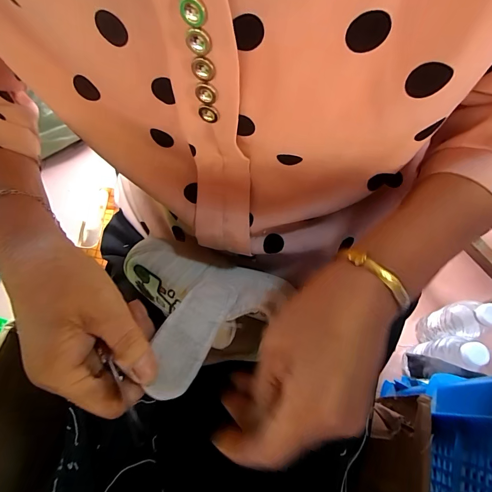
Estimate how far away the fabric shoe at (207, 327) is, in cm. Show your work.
Opposite edges: (133, 285), (291, 286)
Real size parallel to the image plane ≈ 11.8 cm
Apparent size = √((291 − 133)² + (286 − 285)²) = 158 px
Focal length ≈ 330 px
Depth = focal length × real size / apparent size = 330 × 11.8 / 158 = 24.6 cm
